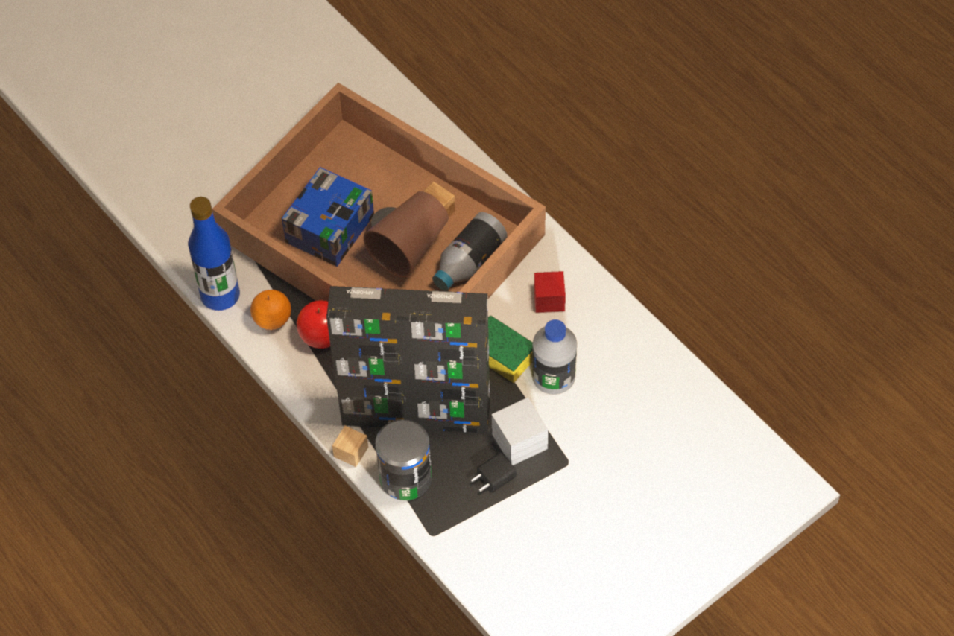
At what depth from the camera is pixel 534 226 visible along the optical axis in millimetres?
3074

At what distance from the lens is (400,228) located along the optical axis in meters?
3.01

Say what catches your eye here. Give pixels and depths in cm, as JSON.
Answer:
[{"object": "block", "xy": [519, 431], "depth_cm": 288.7}, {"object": "box", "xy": [328, 216], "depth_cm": 307.6}]

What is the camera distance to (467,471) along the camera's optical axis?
2.92m

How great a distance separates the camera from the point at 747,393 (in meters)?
3.94

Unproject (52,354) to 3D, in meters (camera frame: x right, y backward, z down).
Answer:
(-0.829, -4.011, 0.072)

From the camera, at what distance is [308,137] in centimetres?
319.2

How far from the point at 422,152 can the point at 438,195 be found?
0.283 feet

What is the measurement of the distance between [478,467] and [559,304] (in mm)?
297

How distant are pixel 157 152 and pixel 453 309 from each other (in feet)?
2.43

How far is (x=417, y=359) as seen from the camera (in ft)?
9.16

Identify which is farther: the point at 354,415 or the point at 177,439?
the point at 177,439

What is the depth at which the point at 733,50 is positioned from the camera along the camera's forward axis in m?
4.39

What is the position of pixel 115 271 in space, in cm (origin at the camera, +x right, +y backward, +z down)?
(-72.4, -411.3, -9.3)

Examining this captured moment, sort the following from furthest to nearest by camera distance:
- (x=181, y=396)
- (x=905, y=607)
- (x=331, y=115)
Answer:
(x=181, y=396) → (x=905, y=607) → (x=331, y=115)

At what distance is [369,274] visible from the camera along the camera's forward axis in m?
3.10

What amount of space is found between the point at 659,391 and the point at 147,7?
43.16 inches

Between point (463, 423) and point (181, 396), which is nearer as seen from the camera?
point (463, 423)
